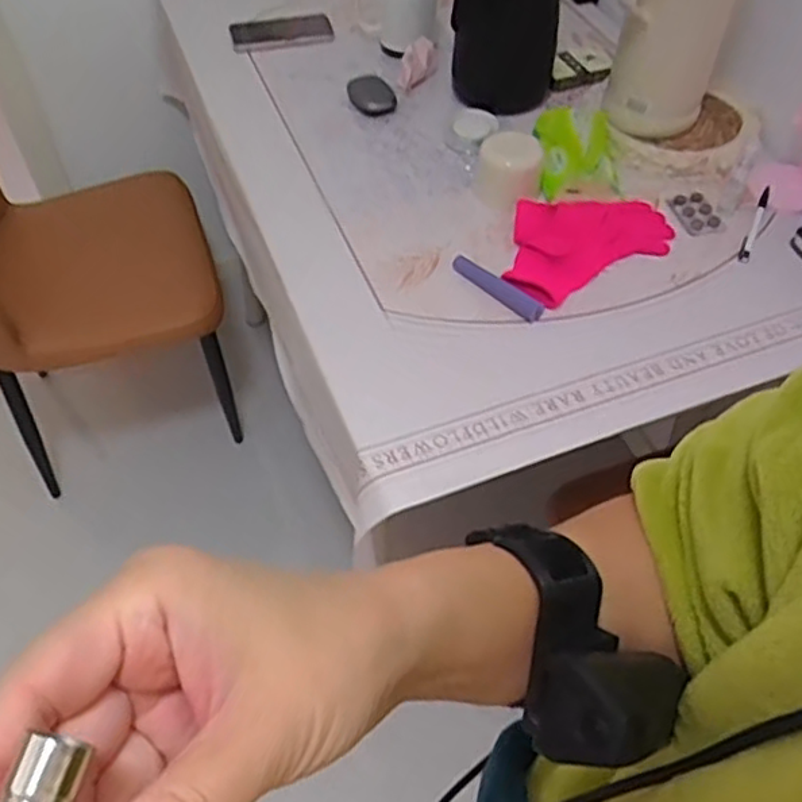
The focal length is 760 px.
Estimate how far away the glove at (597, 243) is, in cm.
93.2
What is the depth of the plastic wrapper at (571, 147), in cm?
99.3
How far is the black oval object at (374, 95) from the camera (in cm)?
111.6
